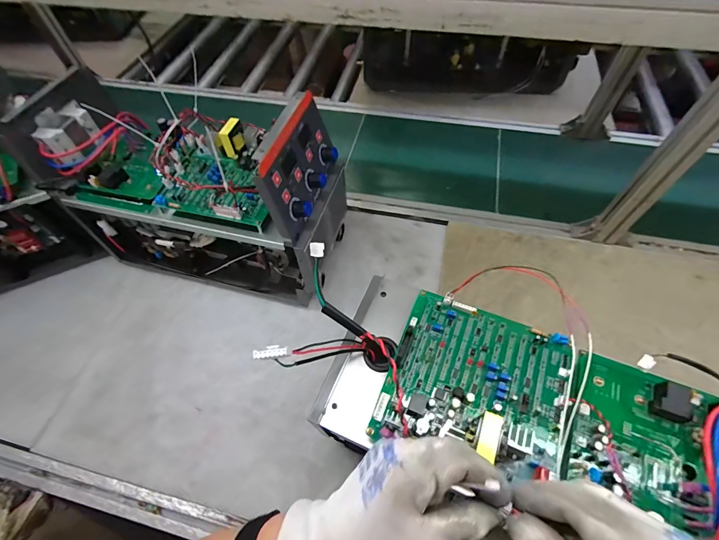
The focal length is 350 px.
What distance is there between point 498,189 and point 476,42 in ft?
1.614

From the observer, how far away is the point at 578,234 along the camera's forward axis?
0.724m

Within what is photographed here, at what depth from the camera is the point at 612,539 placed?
0.582 feet

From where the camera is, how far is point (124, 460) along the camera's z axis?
509mm

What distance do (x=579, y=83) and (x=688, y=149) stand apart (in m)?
0.578

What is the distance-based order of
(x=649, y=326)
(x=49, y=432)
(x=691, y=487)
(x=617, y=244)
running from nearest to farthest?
(x=691, y=487) → (x=49, y=432) → (x=649, y=326) → (x=617, y=244)

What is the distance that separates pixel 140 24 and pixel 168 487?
5.713ft

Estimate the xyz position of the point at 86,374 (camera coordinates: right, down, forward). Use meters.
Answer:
(-0.462, 0.176, 0.573)

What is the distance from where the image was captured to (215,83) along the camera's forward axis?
4.005ft

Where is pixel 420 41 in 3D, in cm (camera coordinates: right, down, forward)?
(17.4, -65.0, 101.1)

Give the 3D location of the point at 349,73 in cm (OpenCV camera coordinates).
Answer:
(-3.3, -61.8, 111.3)

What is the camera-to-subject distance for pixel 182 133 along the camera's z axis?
23.19 inches

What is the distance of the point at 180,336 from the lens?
0.623 metres

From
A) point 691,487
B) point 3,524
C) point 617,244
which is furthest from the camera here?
point 617,244

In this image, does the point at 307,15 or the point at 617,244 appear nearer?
the point at 307,15

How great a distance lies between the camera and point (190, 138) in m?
0.610

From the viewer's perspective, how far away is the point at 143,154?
616 mm

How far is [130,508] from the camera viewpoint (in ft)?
1.558

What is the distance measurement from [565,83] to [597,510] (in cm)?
111.9

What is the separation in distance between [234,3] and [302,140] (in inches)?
10.87

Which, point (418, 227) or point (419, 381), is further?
point (418, 227)

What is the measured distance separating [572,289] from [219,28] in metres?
1.320

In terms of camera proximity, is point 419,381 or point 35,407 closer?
point 419,381
